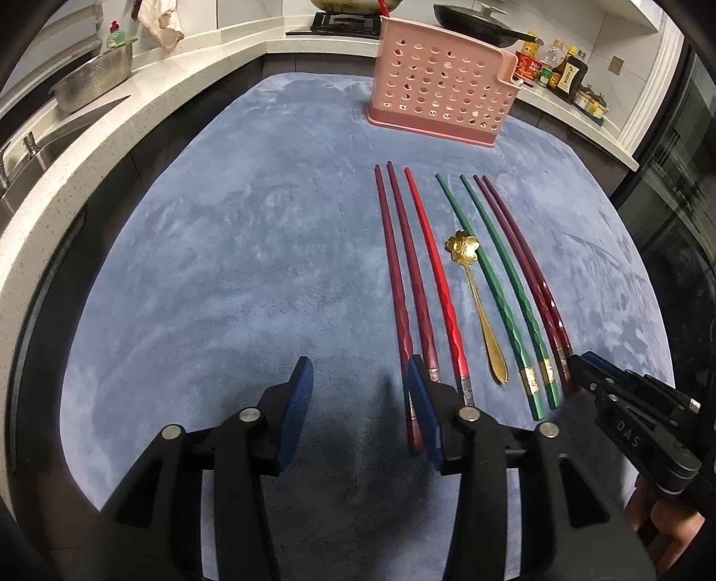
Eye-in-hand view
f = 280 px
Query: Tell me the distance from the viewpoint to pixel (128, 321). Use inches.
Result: 5.8 in.
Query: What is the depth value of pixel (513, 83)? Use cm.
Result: 24.7 cm.
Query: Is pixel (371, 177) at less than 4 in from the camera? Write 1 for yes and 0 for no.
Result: 0
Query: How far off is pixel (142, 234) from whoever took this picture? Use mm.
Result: 186 mm.
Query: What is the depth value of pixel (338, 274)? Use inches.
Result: 7.3 in.
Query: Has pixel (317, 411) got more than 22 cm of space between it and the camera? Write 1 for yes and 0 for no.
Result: 0
